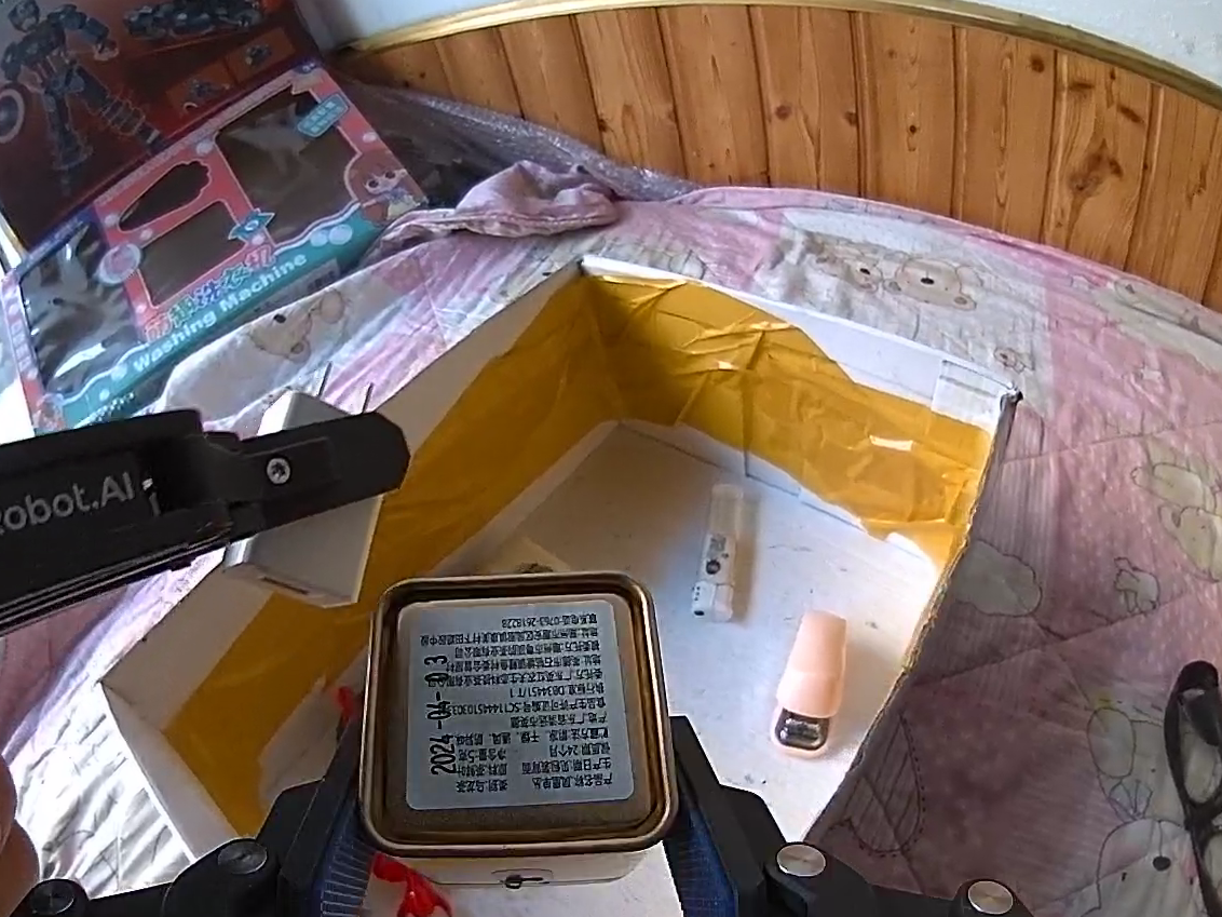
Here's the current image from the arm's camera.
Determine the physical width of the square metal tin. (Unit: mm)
about 47 mm
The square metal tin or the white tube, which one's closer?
the square metal tin
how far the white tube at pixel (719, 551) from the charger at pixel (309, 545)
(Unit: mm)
about 233 mm
